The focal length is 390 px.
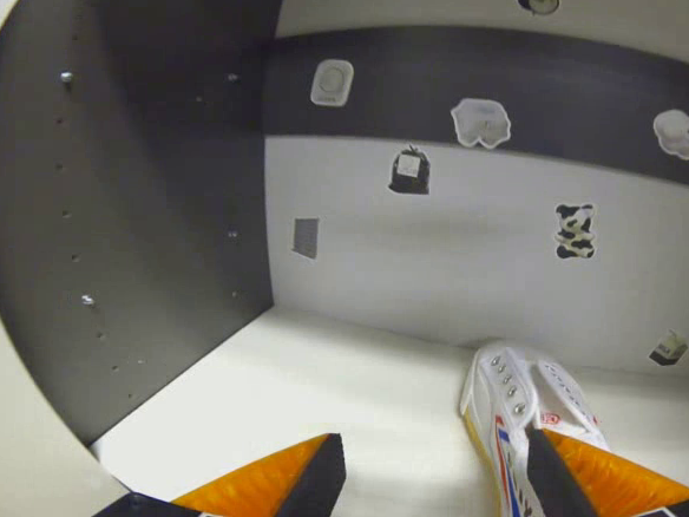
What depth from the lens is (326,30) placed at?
28.8 centimetres

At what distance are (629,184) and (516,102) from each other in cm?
11.6

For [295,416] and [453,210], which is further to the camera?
[453,210]

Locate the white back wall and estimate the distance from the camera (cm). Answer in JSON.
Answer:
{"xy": [431, 273], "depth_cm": 33.1}

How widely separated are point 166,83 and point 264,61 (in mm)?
124

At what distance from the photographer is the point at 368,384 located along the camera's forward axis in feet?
0.956

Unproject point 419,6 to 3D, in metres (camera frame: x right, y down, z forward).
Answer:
(0.046, -0.242, 0.246)

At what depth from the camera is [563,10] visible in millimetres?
194

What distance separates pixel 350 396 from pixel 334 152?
235 millimetres

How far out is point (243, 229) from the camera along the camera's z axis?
362mm

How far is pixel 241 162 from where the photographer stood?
1.102 feet

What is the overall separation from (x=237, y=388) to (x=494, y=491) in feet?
0.695

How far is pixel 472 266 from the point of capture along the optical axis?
31.1cm

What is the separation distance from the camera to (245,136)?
0.330m

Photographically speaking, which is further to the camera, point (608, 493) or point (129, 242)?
point (129, 242)

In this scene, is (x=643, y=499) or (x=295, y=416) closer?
(x=643, y=499)

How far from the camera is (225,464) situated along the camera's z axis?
0.207m

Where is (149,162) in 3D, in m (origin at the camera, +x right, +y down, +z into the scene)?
(-0.146, -0.077, 0.239)
